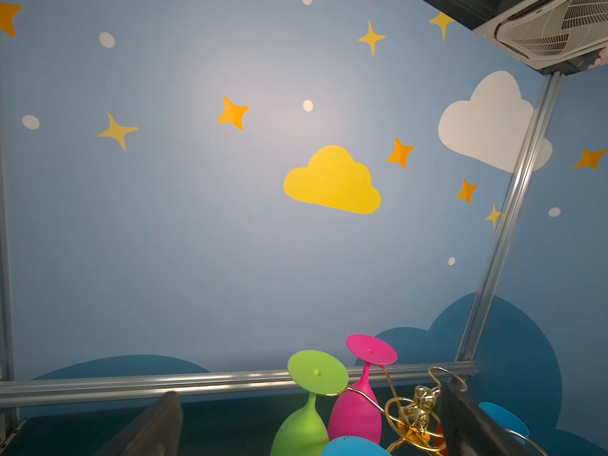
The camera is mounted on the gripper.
Q1. the depth at the spot at (350, 130), in centimetres?
A1. The spot at (350, 130) sits about 59.4 centimeters away.

Q2. Farther one, the spot at (333, 307) or the spot at (140, 203)?
A2. The spot at (333, 307) is farther.

Q3. what depth is the spot at (285, 52) at
Report lengths in centimetres.
A3. Its depth is about 52.7 centimeters.

Q4. Depth reading at the spot at (567, 286), in centimetres?
A4. I'd say 63.4 centimeters.

Q5. distance the spot at (434, 350) and the spot at (333, 307)
Report lengths in centimetres.
A5. About 42.1 centimeters.

Q6. What's the distance to the spot at (434, 350) from the camera position, in centimetres?
A6. About 80.7 centimeters.

Q7. From the camera, how far is the spot at (170, 58), in centimetres?
A7. About 47.3 centimeters.

